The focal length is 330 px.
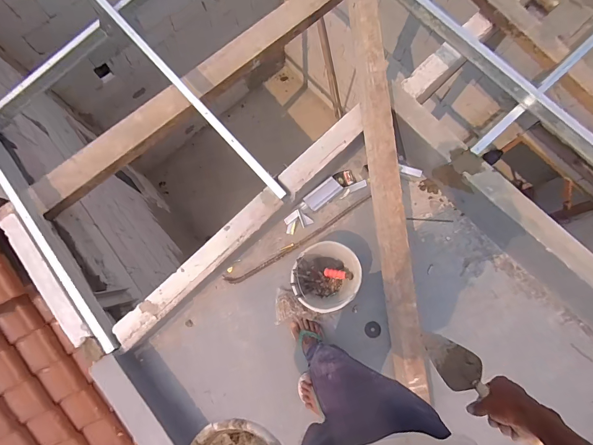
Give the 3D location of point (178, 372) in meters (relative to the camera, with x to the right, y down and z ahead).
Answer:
(-0.435, 0.549, 1.224)

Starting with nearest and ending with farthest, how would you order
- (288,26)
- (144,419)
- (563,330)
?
(144,419), (563,330), (288,26)

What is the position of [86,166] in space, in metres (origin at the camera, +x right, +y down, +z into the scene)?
(-0.896, -0.237, 1.423)

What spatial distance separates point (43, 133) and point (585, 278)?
267.1cm

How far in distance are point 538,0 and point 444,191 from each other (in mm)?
1681

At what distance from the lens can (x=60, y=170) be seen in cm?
138.8

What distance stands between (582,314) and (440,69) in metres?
1.256

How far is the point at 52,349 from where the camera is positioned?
2.036 metres

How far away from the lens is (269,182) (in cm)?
122.8

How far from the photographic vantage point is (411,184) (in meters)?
1.402

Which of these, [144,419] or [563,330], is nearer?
[144,419]

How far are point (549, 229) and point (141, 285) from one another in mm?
1836

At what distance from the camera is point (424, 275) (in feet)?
4.369

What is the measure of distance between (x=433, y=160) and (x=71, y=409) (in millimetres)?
2658

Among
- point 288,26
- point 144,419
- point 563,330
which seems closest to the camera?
point 144,419

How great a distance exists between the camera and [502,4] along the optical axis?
5.236 feet

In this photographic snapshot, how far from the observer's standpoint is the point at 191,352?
1.254 m

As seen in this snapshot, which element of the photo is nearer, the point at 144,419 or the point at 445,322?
the point at 144,419

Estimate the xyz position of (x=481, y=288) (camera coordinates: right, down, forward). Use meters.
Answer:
(0.721, 0.256, 1.301)

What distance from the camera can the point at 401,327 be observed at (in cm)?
112.9

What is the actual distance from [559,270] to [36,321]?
2675mm

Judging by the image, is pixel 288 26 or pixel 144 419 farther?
pixel 288 26

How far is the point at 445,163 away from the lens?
4.067ft
